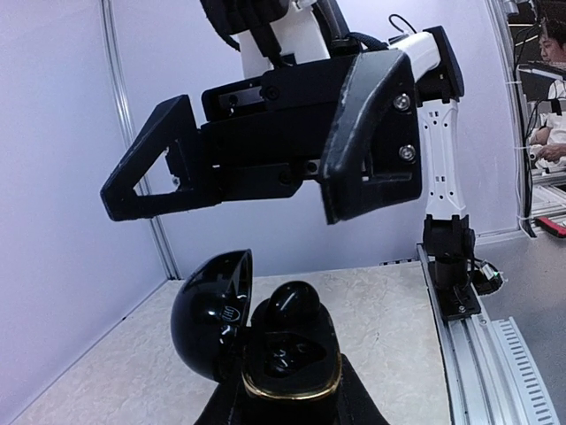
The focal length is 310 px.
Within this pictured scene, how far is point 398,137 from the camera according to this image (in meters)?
0.118

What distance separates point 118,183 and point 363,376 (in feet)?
1.325

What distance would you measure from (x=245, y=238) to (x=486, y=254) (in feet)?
2.031

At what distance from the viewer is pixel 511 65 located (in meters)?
0.522

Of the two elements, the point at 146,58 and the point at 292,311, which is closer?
the point at 292,311

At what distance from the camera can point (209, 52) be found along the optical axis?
71.9 cm

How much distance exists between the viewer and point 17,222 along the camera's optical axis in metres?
0.488

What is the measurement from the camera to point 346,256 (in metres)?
0.798

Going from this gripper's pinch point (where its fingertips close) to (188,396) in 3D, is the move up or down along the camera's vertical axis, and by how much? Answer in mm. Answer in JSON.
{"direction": "down", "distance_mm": 234}

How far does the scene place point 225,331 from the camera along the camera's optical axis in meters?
0.074

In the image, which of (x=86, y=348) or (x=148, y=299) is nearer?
(x=86, y=348)

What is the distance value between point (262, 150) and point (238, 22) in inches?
2.65

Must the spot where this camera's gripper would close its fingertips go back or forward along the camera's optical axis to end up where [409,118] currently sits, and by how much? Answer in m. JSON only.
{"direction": "forward", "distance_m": 0.019}

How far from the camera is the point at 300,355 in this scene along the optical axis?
71 mm

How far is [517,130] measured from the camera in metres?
0.568

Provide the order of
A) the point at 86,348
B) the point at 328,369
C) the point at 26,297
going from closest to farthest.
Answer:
1. the point at 328,369
2. the point at 26,297
3. the point at 86,348

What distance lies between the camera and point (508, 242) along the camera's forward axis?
0.599m

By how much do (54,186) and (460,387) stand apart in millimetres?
858

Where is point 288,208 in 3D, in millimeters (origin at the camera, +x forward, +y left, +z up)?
(798, -12, 12)

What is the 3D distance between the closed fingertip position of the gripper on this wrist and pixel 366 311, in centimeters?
48.8

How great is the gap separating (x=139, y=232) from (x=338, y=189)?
35.49 inches

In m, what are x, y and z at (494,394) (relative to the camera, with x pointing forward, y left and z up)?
(0.276, -0.258, -0.222)

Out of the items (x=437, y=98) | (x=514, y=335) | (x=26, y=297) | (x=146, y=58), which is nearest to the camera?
(x=514, y=335)

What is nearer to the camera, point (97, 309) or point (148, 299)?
point (97, 309)

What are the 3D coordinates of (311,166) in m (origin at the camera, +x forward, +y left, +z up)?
(0.157, -0.014, 0.023)

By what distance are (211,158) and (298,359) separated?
0.442 ft

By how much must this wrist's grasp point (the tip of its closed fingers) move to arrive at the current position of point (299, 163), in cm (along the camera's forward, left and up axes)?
(6.3, -0.6, 7.6)
